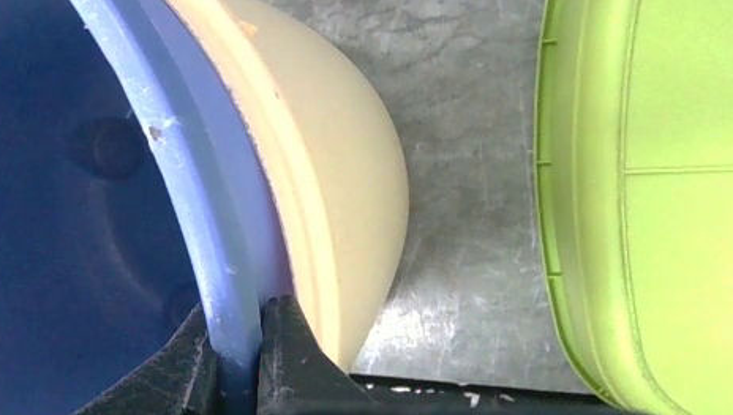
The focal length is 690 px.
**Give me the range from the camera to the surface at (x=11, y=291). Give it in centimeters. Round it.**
25

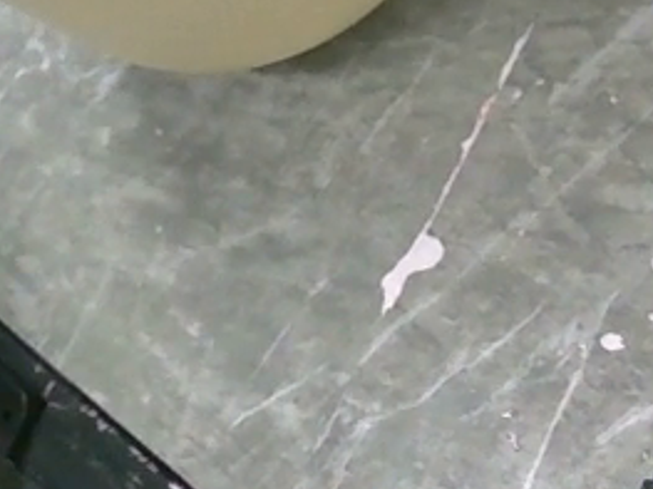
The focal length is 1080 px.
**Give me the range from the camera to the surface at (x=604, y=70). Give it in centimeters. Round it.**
37

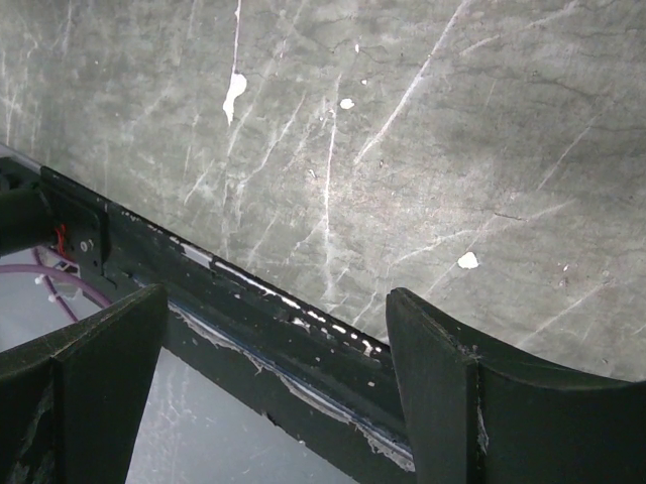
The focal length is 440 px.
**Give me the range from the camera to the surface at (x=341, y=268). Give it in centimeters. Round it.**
28

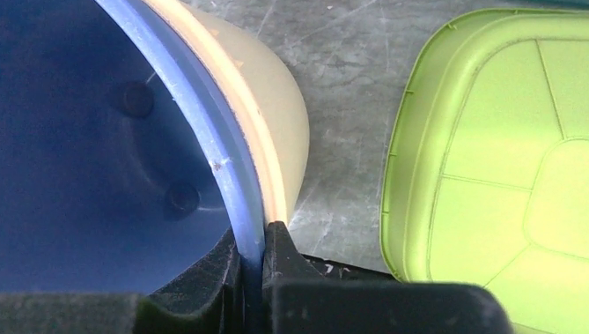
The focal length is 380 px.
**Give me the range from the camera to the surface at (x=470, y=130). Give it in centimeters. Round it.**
28

